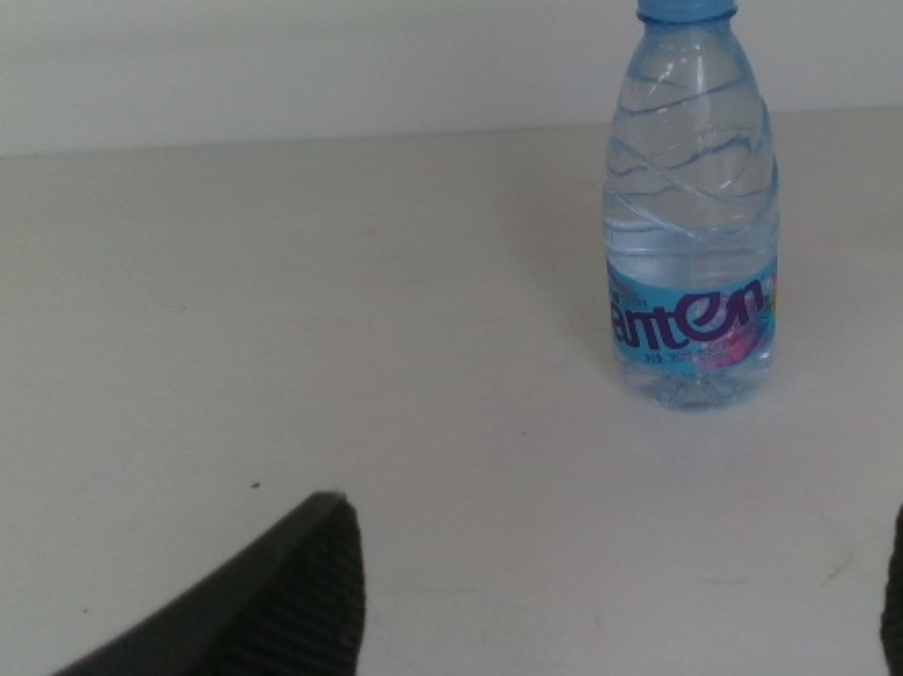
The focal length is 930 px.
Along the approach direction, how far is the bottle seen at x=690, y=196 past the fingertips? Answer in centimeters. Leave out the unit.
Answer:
20.7
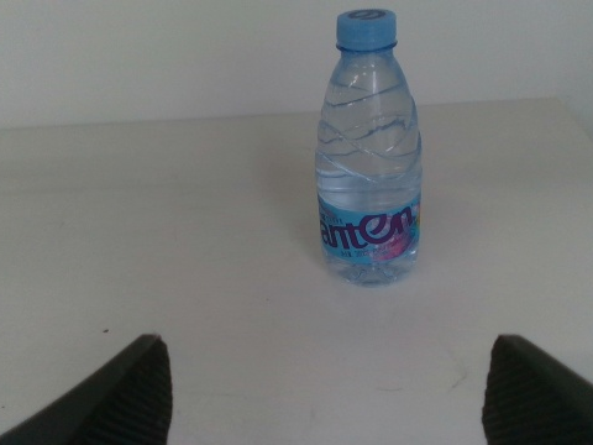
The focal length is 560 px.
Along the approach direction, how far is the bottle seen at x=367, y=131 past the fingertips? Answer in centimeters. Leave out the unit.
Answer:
20.3
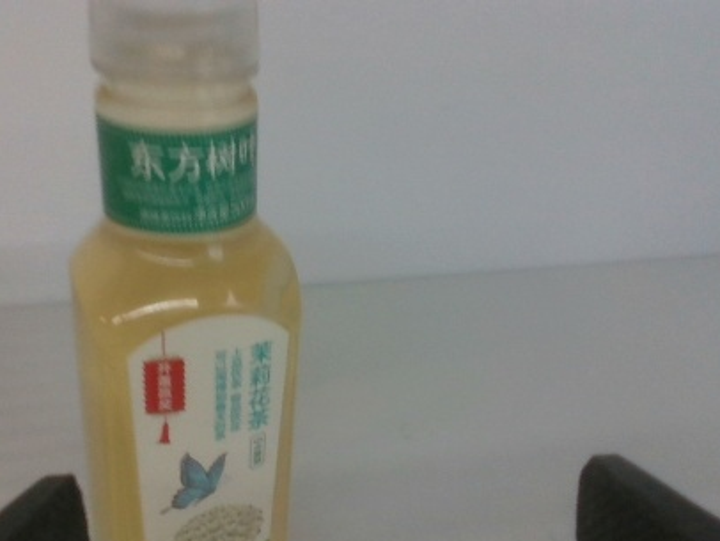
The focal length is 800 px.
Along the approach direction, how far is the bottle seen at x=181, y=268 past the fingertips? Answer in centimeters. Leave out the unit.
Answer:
9.9
